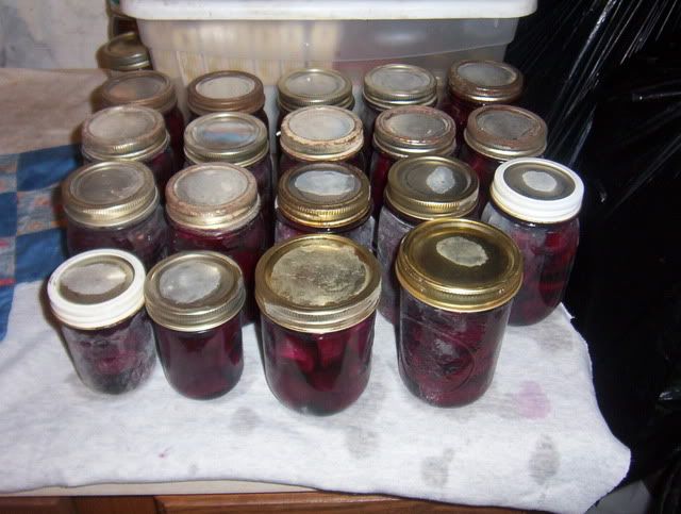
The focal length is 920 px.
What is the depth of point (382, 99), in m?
0.824
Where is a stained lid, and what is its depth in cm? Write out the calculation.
Pixel: (317, 283)
Edges: (255, 284), (380, 282)
Size in the image = sqrt((380 - 255)^2 + (284 - 282)^2) = 125 px
Actual size ≈ 8.8 cm
Depth = focal length * actual size / size in the image = 920 * 8.8 / 125 = 64.8 cm
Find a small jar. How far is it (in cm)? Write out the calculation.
Pixel: (454, 307)
Edges: (442, 404), (465, 219)
Size in the image = sqrt((465 - 442)^2 + (404 - 219)^2) = 186 px
Actual size ≈ 13.5 cm
Depth = focal length * actual size / size in the image = 920 * 13.5 / 186 = 66.8 cm
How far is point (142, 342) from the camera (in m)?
0.694
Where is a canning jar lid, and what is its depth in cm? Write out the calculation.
Pixel: (459, 265)
Edges: (397, 258), (521, 272)
Size in the image = sqrt((521 - 397)^2 + (272 - 258)^2) = 125 px
Actual size ≈ 8.9 cm
Depth = focal length * actual size / size in the image = 920 * 8.9 / 125 = 65.5 cm
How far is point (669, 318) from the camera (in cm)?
75.4
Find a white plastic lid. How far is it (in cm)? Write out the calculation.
Pixel: (537, 191)
Edges: (492, 182), (581, 198)
Size in the image = sqrt((581 - 492)^2 + (198 - 182)^2) = 90 px
Actual size ≈ 7.1 cm
Depth = focal length * actual size / size in the image = 920 * 7.1 / 90 = 72.6 cm
